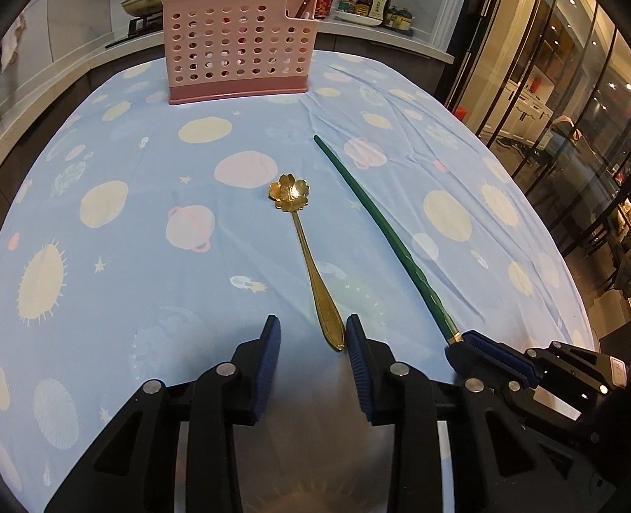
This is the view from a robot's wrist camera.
depth at pixel [340, 126] (centimetres) = 24.2
distance camera to pixel [135, 130] (centimetres) = 19.9
pixel [334, 112] z distance from camera (centimetres) = 25.9
